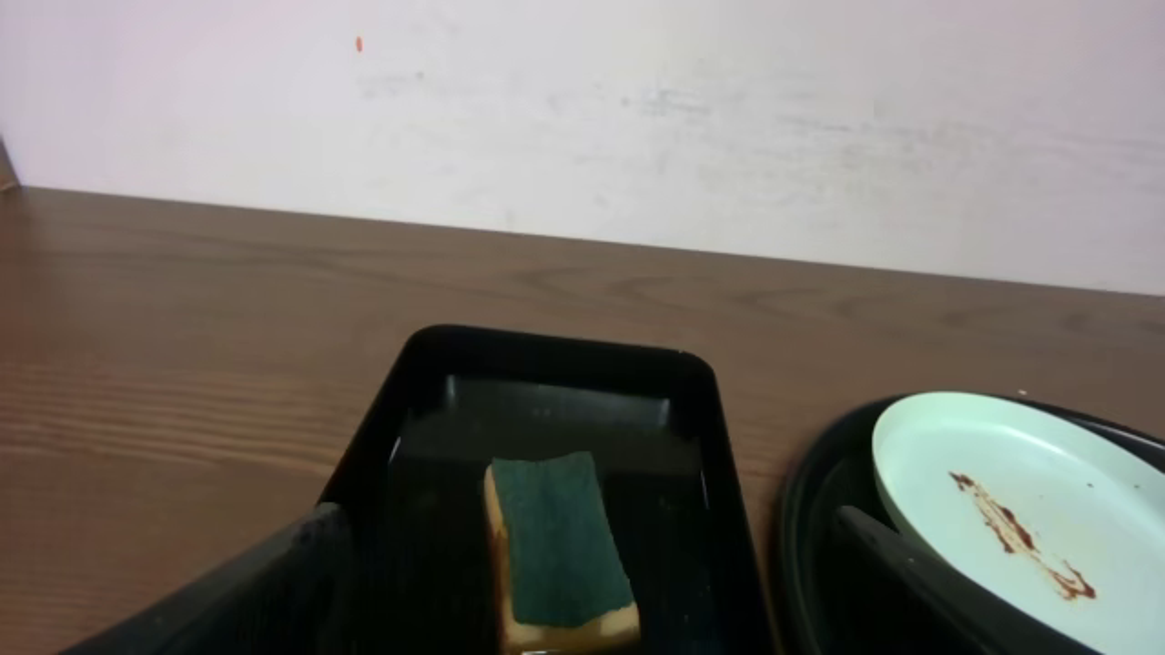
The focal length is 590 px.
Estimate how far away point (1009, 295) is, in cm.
59.7
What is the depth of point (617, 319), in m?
0.477
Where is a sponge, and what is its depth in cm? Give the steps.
Position in the image: (559, 535)
Edge pixels: (492, 561), (617, 548)
Size in pixels = √((617 − 492)² + (561 − 548)²) = 126 px
Real size ≈ 5.3 cm
Depth = focal length × real size / size in pixels = 590 × 5.3 / 126 = 24.8 cm
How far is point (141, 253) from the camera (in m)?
0.491
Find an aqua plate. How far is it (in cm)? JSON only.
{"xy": [1029, 519], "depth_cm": 32.7}
